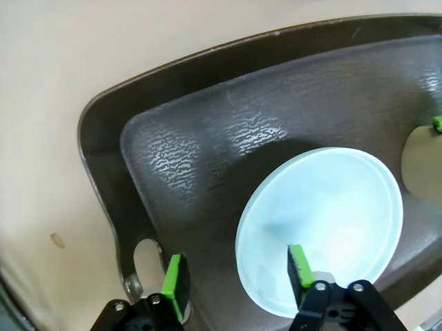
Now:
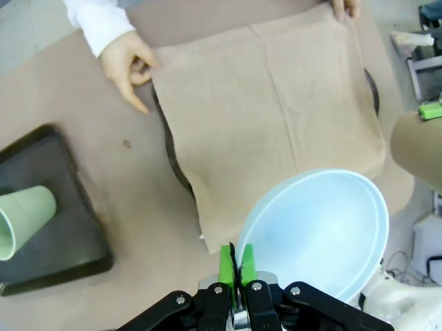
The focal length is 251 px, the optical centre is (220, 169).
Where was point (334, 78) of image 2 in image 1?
out of view
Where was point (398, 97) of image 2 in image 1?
out of view
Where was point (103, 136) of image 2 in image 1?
[20, 221]
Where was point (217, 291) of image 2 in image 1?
on the gripper
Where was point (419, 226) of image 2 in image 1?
out of view
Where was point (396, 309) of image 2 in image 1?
out of view
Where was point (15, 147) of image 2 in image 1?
out of view
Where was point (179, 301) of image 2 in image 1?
on the gripper
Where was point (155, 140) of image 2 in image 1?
[108, 239]
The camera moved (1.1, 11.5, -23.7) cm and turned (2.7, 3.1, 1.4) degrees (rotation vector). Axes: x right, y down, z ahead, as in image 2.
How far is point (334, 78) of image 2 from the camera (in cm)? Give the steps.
In image 1: out of view, so can't triangulate
Depth ≈ 42.9 cm
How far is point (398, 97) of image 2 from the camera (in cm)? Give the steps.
In image 1: out of view, so can't triangulate
Depth ≈ 46.5 cm
